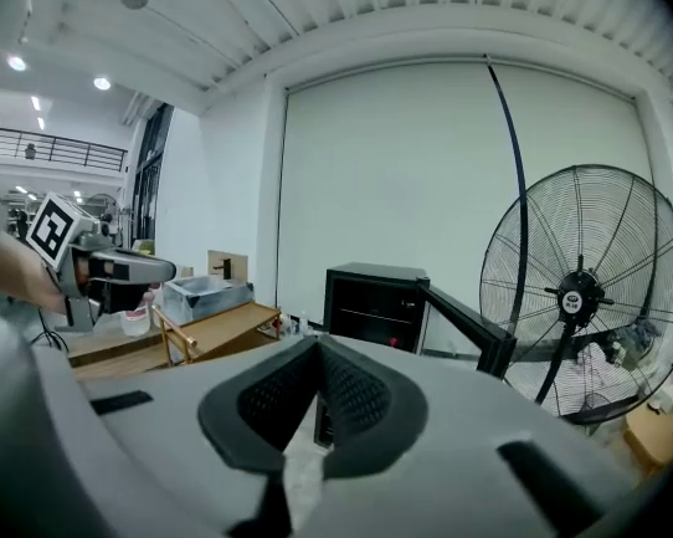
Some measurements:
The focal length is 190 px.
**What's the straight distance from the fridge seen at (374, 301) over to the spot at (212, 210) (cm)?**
Roughly 172 centimetres

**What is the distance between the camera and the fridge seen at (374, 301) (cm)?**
Roughly 81 centimetres

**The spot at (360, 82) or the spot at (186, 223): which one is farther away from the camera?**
The spot at (186, 223)

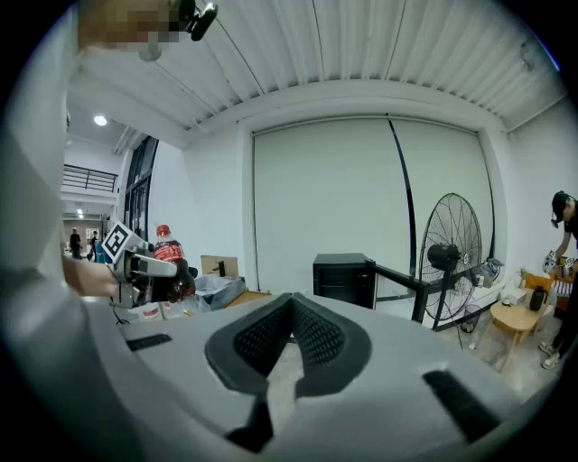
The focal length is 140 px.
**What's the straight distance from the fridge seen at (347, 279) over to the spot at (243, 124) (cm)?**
Roughly 211 centimetres

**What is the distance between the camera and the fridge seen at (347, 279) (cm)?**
Roughly 89 centimetres

